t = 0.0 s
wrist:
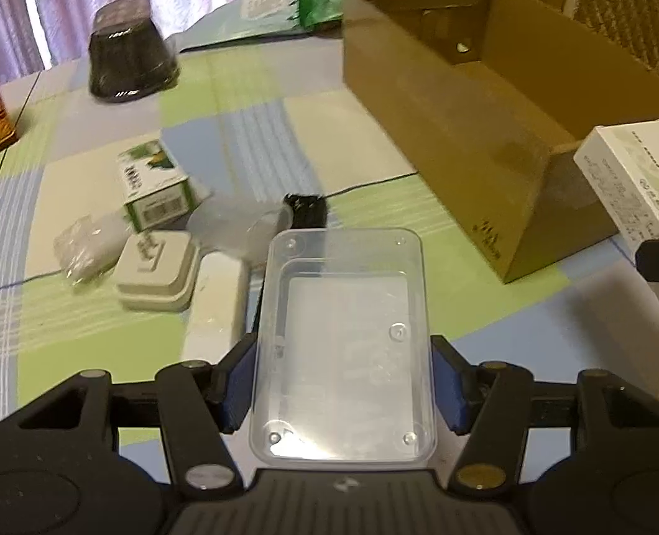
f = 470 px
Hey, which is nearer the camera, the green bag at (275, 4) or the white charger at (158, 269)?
white charger
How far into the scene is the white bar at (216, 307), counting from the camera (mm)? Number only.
316
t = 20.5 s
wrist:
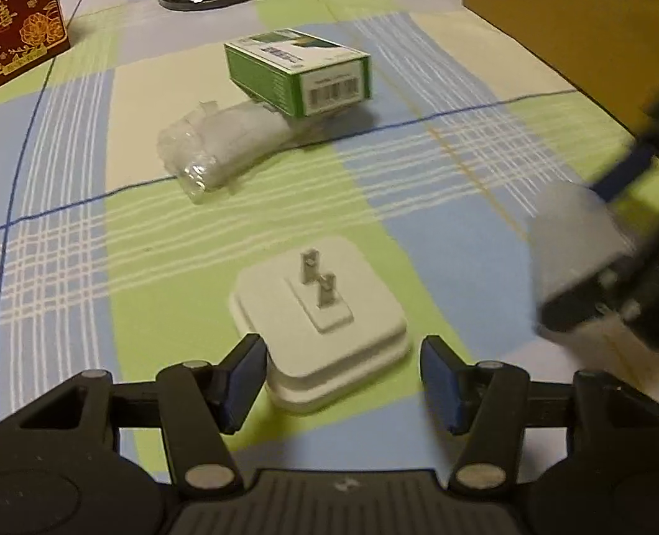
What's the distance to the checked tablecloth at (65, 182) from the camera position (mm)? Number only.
262
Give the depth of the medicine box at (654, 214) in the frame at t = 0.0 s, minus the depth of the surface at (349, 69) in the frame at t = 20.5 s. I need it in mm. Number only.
-91
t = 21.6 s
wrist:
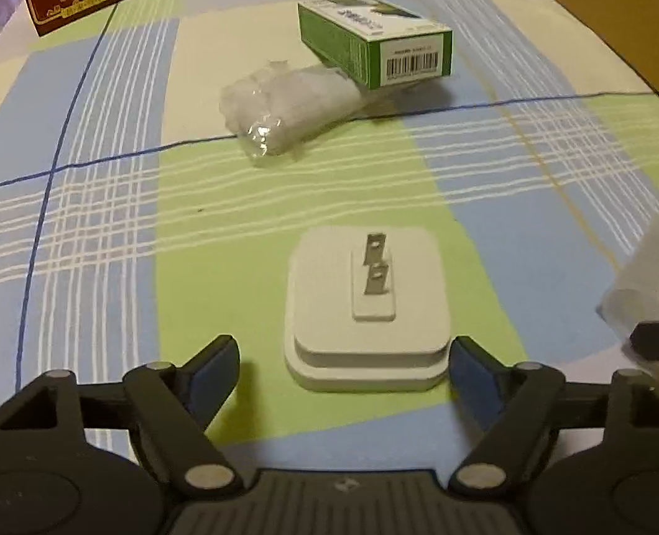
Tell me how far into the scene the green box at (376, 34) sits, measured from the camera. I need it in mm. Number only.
225
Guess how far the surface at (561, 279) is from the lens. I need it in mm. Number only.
200
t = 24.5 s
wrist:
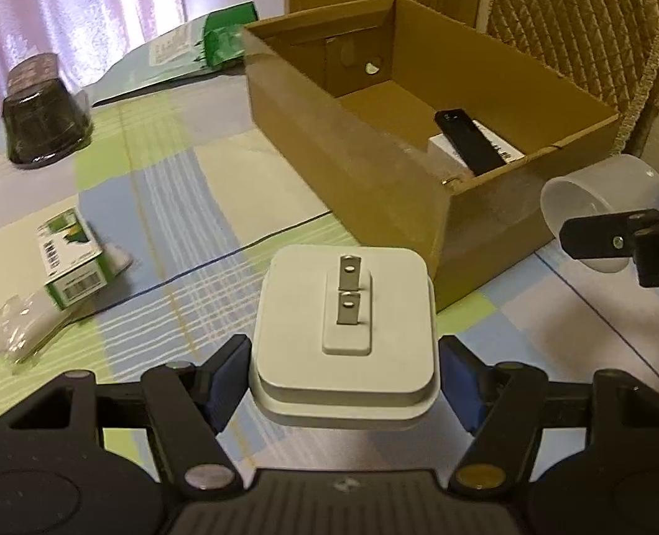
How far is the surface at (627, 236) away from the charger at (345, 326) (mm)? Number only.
113
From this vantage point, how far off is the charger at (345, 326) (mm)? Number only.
136
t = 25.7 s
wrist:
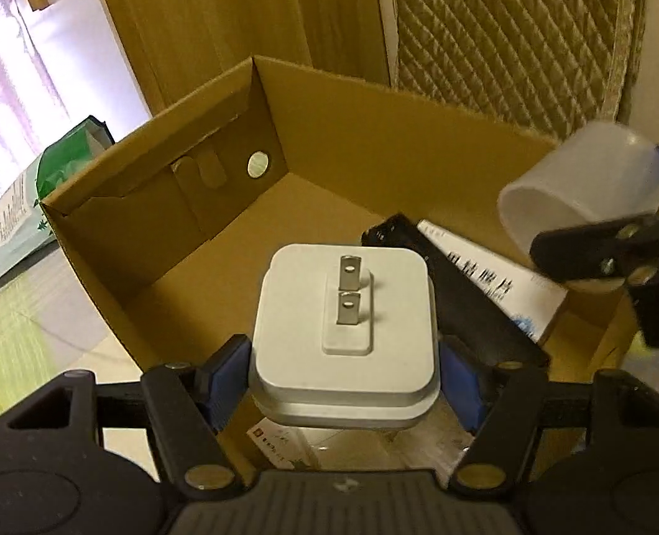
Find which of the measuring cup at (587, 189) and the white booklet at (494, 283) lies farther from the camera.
white booklet
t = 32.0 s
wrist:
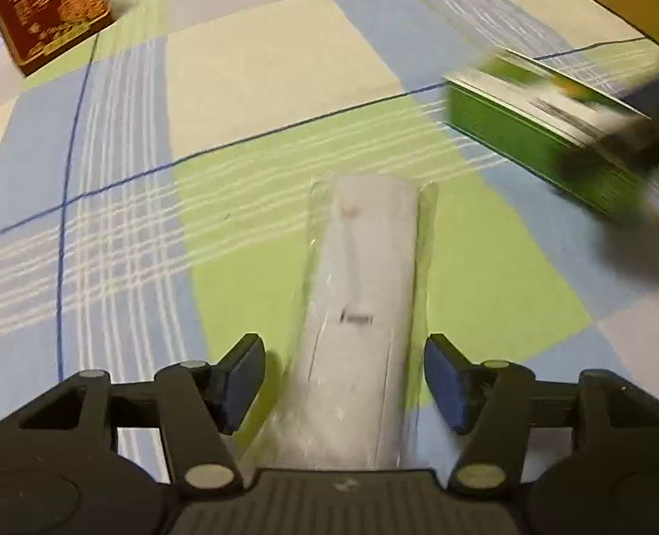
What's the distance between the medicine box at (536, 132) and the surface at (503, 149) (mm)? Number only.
27
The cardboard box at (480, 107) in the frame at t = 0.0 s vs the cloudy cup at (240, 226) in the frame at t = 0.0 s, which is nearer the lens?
cardboard box
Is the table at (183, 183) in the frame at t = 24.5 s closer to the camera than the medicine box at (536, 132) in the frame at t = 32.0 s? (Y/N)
N.
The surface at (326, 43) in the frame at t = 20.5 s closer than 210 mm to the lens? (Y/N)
N.
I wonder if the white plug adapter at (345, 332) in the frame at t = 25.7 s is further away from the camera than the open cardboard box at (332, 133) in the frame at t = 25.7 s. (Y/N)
N.
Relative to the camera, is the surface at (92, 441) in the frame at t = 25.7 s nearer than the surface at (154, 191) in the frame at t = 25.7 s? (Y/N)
Y.
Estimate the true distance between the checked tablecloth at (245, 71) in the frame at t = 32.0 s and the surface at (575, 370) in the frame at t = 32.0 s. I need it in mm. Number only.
264
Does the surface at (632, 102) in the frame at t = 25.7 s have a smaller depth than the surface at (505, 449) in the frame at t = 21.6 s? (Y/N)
N.
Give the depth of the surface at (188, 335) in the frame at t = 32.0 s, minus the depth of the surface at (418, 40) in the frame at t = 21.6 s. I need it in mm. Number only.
-43
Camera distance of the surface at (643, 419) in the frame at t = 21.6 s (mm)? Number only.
76
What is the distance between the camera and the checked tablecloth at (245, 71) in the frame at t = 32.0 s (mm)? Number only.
288
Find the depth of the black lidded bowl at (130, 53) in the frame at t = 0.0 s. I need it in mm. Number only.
491
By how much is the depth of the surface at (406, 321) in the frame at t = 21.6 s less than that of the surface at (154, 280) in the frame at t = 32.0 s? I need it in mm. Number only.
49
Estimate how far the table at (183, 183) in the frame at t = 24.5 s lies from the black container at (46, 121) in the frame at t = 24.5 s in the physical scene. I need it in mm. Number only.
213
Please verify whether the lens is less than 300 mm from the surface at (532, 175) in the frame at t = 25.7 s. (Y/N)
Y.
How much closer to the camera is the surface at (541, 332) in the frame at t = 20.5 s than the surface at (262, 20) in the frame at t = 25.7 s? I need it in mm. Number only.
434
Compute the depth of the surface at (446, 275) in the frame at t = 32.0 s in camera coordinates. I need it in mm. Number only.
187
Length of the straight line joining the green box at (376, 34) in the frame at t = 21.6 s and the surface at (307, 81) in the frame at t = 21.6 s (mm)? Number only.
47
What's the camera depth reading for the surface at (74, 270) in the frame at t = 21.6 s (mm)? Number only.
203
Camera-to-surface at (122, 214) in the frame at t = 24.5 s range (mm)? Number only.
438
